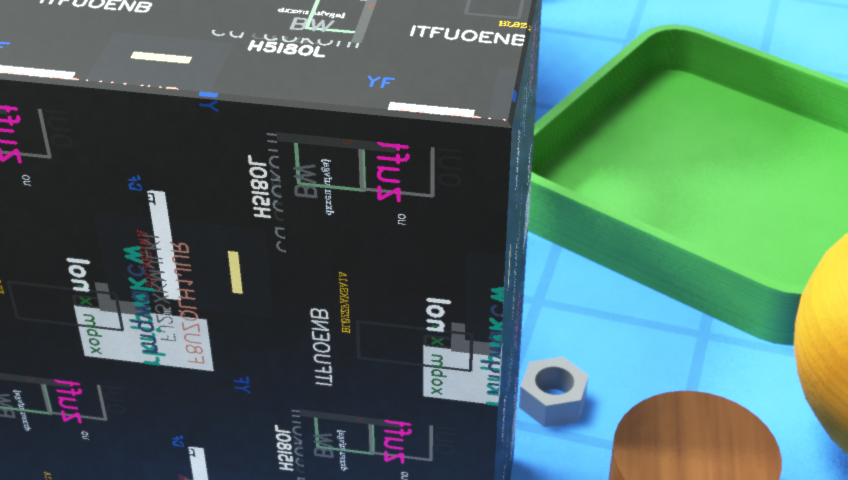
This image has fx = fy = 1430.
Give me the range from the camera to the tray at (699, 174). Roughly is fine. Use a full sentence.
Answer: The tray at (699, 174) sits 0.45 meters from the camera.
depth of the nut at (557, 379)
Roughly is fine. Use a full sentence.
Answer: From the viewpoint of this photo, the nut at (557, 379) is 0.38 meters away.
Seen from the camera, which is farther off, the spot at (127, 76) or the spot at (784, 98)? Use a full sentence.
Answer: Checking the spot at (127, 76) against the spot at (784, 98), the farther from the camera turns out to be the spot at (784, 98).
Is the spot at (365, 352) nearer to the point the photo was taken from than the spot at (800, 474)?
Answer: Yes.
